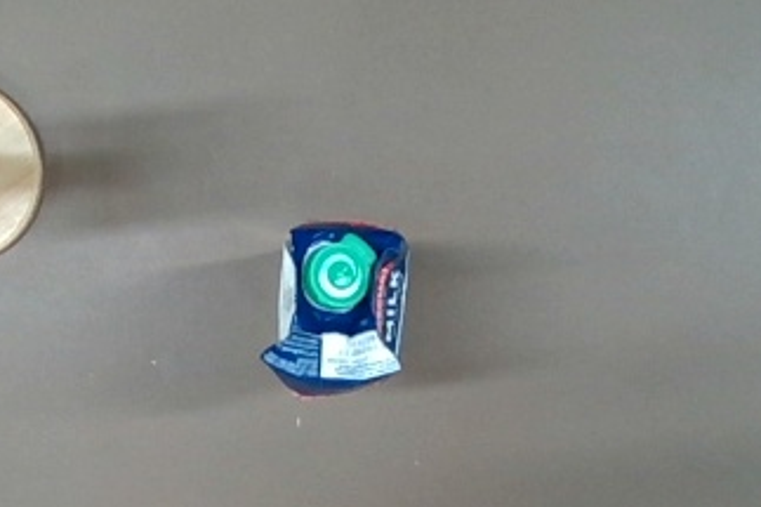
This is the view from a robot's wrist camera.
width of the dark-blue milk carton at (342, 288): 6 cm
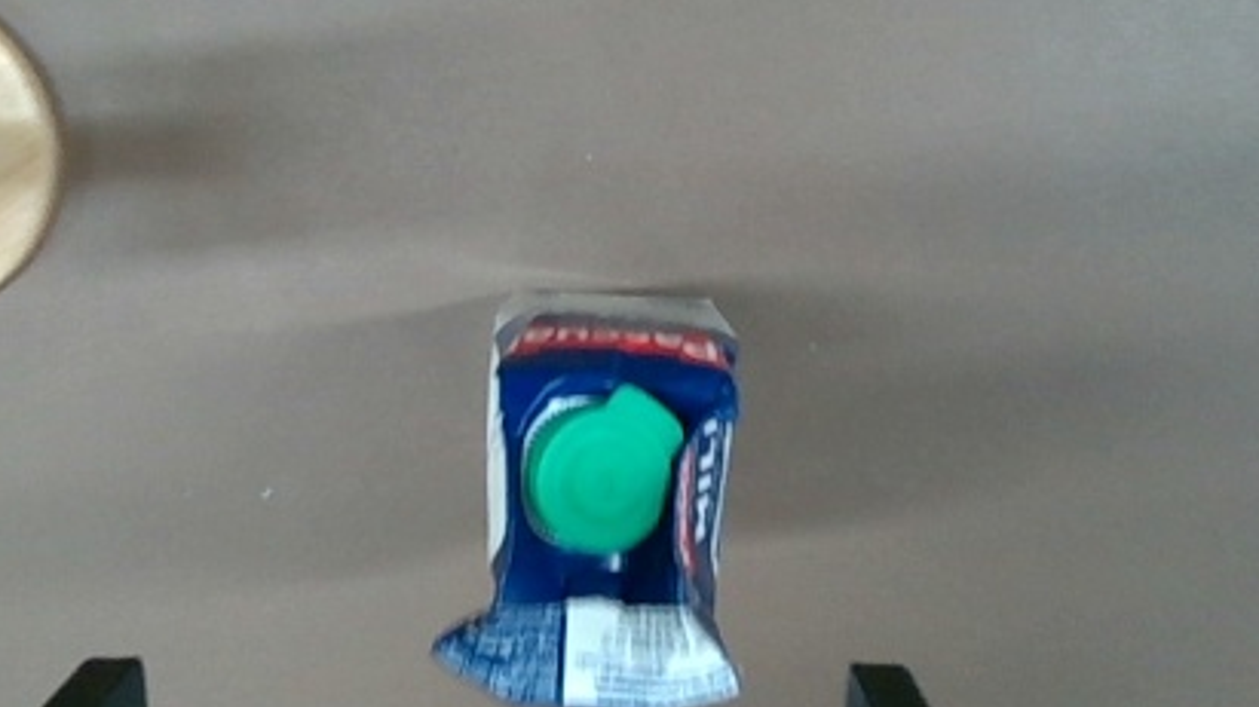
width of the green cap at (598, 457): 3 cm
